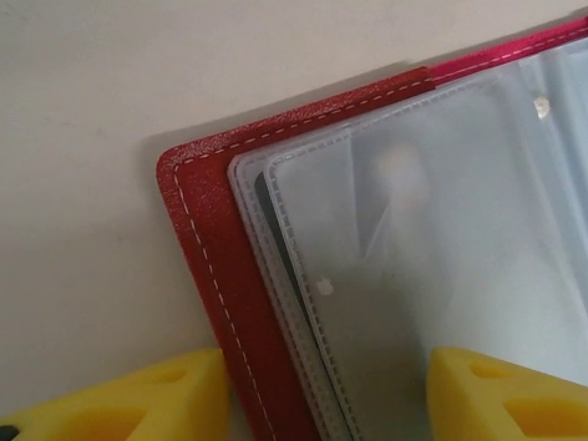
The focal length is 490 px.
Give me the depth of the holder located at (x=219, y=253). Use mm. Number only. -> 97
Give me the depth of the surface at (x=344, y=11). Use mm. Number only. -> 100
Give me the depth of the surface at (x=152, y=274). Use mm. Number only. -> 96
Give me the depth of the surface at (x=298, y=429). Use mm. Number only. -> 101
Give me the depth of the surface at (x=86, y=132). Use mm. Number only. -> 93
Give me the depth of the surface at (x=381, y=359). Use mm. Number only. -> 104
